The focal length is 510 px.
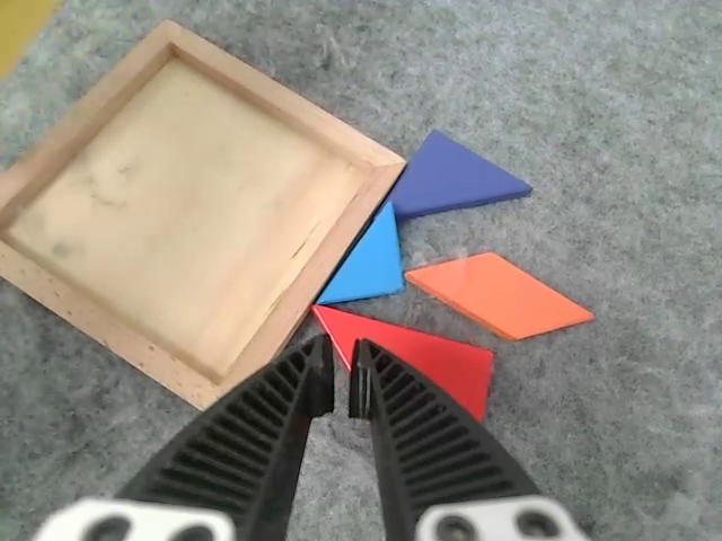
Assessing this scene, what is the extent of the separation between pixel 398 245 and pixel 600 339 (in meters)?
0.087

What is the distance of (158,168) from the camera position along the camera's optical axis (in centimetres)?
20.4

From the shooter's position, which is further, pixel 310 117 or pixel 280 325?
pixel 310 117

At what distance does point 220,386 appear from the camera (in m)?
0.178

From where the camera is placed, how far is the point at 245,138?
212mm

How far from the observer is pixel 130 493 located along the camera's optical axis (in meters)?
0.077

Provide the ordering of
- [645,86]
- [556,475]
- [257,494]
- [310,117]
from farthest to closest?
[645,86] → [310,117] → [556,475] → [257,494]

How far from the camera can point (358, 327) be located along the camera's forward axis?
0.606ft

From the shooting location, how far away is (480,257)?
19.5cm

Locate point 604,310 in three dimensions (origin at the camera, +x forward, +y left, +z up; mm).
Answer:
(203, -93, -16)

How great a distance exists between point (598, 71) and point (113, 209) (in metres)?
0.224

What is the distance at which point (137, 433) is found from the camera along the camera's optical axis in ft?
0.573

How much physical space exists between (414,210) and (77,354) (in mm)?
134

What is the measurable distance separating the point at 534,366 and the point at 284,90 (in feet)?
0.500

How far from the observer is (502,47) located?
0.241m

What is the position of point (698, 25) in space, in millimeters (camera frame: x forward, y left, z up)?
(260, -168, 126)

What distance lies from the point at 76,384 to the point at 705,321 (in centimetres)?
24.0

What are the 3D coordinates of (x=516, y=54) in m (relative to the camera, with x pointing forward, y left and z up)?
(0.241, -0.068, 0.102)

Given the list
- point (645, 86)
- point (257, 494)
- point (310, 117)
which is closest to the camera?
point (257, 494)

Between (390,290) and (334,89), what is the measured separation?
9.7 centimetres

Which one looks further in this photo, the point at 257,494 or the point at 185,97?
the point at 185,97

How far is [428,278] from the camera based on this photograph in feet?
0.627
